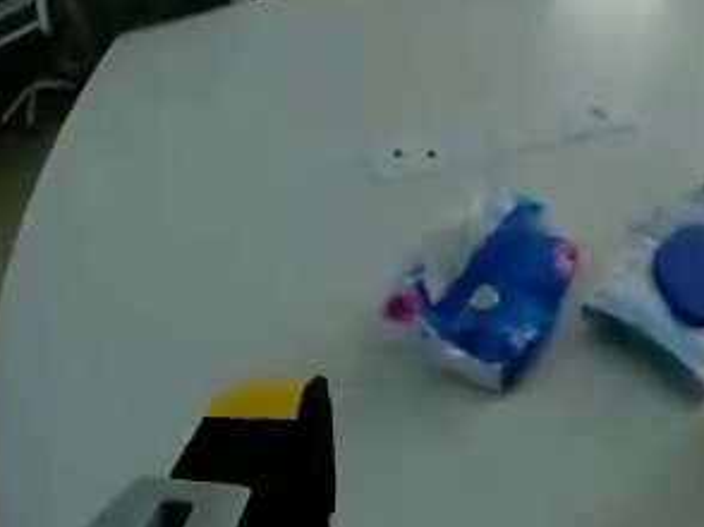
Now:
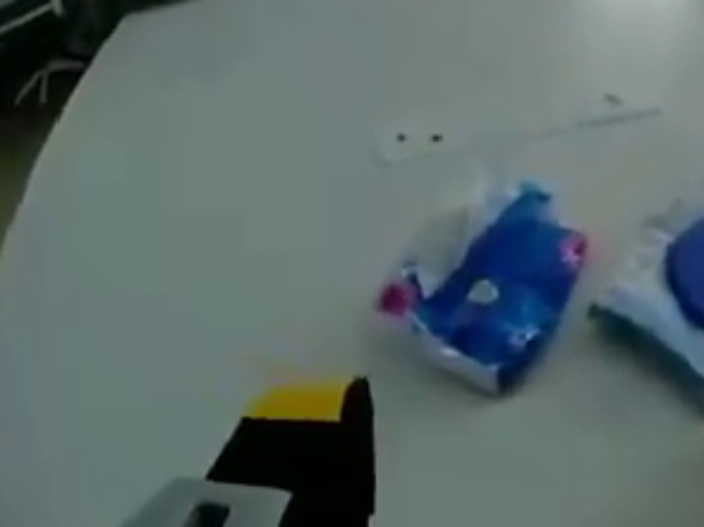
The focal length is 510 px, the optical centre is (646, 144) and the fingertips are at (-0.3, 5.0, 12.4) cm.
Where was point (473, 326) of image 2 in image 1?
[474, 330]
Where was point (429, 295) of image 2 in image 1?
[436, 301]
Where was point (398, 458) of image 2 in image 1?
[407, 454]
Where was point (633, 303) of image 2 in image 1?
[622, 303]
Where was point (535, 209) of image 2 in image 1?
[529, 219]
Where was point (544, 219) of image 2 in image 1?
[538, 228]
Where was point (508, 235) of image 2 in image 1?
[506, 245]
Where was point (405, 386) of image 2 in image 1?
[409, 387]
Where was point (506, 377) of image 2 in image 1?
[508, 375]
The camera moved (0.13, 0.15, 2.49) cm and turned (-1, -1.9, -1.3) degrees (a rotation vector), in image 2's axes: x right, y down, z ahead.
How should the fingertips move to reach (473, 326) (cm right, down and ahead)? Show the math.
In image 1: (474, 330)
Lens distortion: significant, but it mostly cancels in the depth
Without the rotation = (474, 330) rotated by (1, 1.9, 1.3) degrees = (490, 314)
Shift in x = 490 - 473 = 17 px
Pixels from centre = 490 - 646 = -156 px
Depth = (focal length * move right - pixels from centre * move ahead) / shift = (510 * 0.13 - (-156) * 2.49) / 17 = (66.3 - (-388.44)) / 17 = 454.74 / 17 = 26.7 cm
Right of the camera: about -9.9 cm
Down from the camera: about 10.4 cm
Offset = (right, down, depth) - fingertips = (-9.9, 10.4, 26.7) - (-0.3, 5.0, 12.4) = (-9.6, 5.4, 14.3) cm
Between the fingers? no
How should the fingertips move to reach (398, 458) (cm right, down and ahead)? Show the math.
In image 1: (407, 454)
Lens distortion: too large to triangulate
Depth: about 22.0 cm
Right of the camera: about -13.8 cm
Down from the camera: about 17.5 cm
Offset = (right, down, depth) - fingertips = (-13.8, 17.5, 22.0) - (-0.3, 5.0, 12.4) = (-13.5, 12.5, 9.6) cm
Between the fingers? no
